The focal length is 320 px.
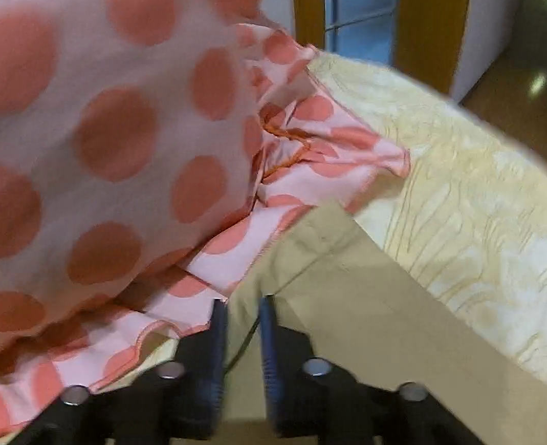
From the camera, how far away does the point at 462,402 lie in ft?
0.313

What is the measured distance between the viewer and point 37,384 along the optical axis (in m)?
0.103

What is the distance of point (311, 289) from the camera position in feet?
0.436

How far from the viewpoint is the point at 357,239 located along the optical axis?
146mm

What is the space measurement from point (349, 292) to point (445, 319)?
0.047 metres

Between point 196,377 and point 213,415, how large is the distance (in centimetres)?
1.3

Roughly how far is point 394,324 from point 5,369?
0.190m

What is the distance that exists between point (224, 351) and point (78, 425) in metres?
0.050

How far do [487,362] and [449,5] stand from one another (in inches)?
45.61

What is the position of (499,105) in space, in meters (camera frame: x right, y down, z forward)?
(1.346, -0.689, 1.408)

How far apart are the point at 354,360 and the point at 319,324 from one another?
0.069 feet

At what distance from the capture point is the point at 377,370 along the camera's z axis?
0.357 ft

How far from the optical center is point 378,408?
0.069 metres

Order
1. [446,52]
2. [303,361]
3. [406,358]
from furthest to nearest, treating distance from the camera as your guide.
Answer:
1. [446,52]
2. [406,358]
3. [303,361]

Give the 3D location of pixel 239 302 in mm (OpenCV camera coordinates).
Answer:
(-14, 32, 125)

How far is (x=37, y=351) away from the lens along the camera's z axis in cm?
11.2

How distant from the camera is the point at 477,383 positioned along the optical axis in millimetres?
99

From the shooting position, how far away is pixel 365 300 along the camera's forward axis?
129mm

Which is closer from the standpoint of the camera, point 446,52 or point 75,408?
point 75,408

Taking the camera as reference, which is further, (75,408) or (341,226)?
(341,226)

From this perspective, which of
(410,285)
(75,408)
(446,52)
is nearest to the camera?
(75,408)

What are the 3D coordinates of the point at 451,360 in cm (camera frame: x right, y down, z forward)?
(7.6, 5.6, 10.7)

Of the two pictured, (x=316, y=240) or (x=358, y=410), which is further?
(x=316, y=240)
